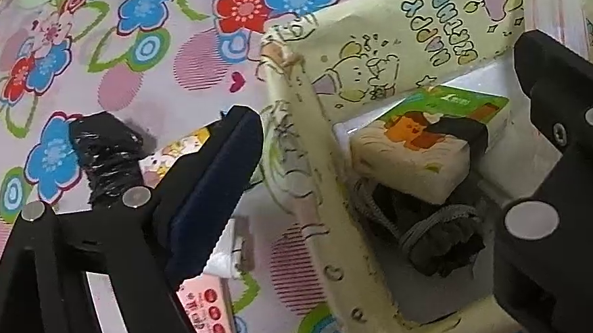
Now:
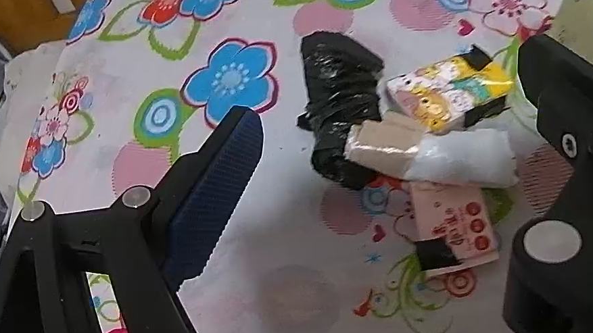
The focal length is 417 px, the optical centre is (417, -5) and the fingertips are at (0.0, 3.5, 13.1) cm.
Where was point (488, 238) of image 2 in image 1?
[223, 327]
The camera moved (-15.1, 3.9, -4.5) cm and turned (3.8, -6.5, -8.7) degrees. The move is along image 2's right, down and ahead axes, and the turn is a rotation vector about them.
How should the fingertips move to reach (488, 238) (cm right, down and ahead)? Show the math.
Same point in image 1: (223, 327)
Lens distortion: too large to triangulate
Depth by eye ≈ 19.6 cm
Right of the camera ≈ 3.8 cm
Down from the camera ≈ 13.2 cm
Offset = (right, down, depth) - fingertips = (3.8, 13.2, 19.6) - (0.0, 3.5, 13.1) = (3.8, 9.7, 6.5) cm
Between the fingers? no
